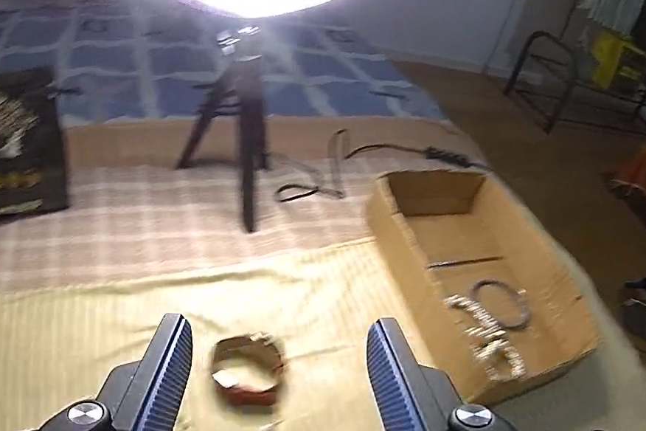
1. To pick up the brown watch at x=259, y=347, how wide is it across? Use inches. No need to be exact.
The real width of the brown watch at x=259, y=347 is roughly 2 in.
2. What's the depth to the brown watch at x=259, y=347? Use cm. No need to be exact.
Measured from the camera, the brown watch at x=259, y=347 is 35 cm away.
